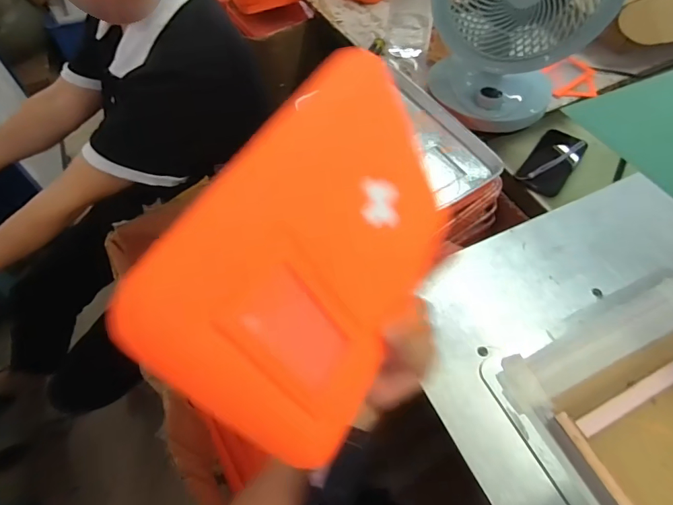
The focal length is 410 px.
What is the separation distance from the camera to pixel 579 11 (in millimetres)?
488

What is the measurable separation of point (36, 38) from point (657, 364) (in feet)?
7.509

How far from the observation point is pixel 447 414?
1.191ft

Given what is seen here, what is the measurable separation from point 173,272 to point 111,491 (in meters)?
1.021

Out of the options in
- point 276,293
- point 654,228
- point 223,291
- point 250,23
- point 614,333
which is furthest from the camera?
point 250,23

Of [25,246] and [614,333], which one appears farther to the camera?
[25,246]

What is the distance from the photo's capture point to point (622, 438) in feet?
1.158

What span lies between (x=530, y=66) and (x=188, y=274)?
1.784 feet

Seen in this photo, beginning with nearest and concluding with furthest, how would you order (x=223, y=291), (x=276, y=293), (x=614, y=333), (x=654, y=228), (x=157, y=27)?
(x=223, y=291), (x=276, y=293), (x=614, y=333), (x=654, y=228), (x=157, y=27)

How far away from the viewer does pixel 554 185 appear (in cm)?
63.3

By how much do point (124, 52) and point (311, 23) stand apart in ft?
1.602

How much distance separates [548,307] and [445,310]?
0.107m

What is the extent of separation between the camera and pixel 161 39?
53.6cm

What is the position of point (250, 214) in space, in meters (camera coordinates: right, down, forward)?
(-0.048, -0.021, 0.228)

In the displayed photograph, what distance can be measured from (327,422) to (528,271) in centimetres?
29.7

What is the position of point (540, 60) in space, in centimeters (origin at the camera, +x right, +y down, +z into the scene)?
(26.7, -25.2, 53.5)

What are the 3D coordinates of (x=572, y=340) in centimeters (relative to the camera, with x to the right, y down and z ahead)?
(23.1, 8.6, 39.8)

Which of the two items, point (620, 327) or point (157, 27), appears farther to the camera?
point (157, 27)

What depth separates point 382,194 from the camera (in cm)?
30.2

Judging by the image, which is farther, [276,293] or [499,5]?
[499,5]

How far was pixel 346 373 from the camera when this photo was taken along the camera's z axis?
0.915 ft

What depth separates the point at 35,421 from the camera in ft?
3.283

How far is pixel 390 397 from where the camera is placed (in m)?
0.329
